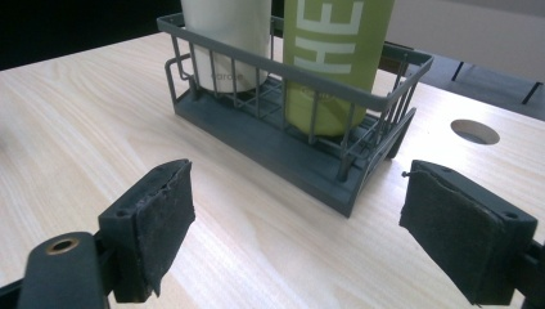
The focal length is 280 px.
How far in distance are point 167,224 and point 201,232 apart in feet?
0.451

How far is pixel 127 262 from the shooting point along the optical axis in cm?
6.5

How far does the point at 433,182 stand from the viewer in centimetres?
8.2

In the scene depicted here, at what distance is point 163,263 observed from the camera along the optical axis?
2.97 inches

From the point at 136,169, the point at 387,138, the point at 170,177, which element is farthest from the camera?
the point at 136,169

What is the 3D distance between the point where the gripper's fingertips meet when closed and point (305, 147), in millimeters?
139

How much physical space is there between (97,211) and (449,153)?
0.331 meters

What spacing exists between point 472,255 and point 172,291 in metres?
0.165

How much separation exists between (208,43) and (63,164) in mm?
176

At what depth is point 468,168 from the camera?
27.0 cm

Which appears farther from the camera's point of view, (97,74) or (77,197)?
(97,74)

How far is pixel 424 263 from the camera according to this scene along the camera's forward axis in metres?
0.194

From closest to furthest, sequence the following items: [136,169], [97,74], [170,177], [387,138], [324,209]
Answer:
[170,177]
[387,138]
[324,209]
[136,169]
[97,74]

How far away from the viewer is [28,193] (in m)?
0.231

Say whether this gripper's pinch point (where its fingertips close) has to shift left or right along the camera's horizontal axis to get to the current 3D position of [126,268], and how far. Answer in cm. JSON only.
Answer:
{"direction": "left", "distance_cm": 4.3}

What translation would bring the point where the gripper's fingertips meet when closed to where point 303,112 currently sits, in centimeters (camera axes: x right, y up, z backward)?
(1.5, 3.7, -9.4)

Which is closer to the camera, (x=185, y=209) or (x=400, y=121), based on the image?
(x=185, y=209)

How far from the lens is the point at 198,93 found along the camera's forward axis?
1.029 ft

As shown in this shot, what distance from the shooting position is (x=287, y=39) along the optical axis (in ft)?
0.623

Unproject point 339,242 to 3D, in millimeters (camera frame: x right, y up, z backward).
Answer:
(50, -65, -204)

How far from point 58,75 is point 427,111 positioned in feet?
1.647

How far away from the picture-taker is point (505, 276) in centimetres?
6.7

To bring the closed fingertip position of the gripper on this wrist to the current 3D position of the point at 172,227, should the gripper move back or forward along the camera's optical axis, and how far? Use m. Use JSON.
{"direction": "back", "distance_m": 0.032}

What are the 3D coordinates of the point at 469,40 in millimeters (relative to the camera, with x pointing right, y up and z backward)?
(951, 546, -1332)

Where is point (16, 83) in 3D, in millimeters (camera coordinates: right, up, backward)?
(-342, 95, -371)

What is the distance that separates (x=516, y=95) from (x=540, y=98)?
0.133m

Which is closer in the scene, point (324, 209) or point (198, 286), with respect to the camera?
point (198, 286)
